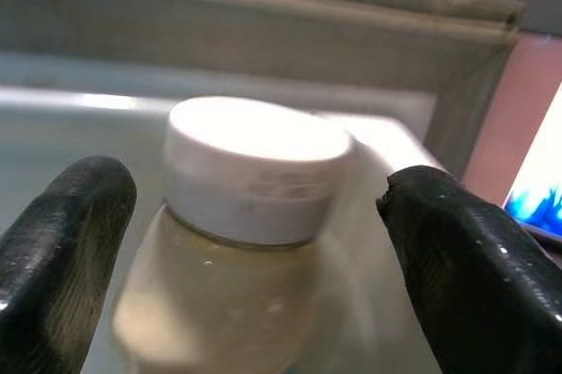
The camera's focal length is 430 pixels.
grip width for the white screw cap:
4 centimetres.
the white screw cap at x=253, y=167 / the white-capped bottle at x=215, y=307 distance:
3 centimetres.
